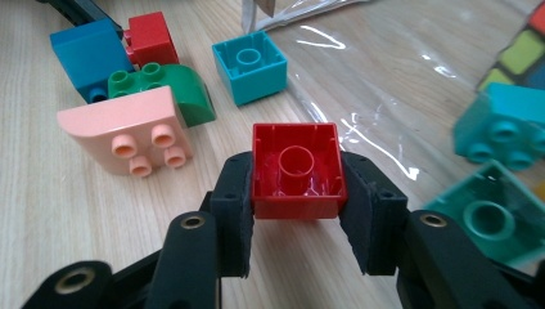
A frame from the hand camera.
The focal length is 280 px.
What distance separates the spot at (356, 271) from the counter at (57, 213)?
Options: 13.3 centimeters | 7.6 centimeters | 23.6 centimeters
13.3 centimeters

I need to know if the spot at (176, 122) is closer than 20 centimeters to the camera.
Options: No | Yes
Yes

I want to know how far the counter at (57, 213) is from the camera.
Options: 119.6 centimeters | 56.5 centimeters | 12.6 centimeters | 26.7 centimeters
12.6 centimeters

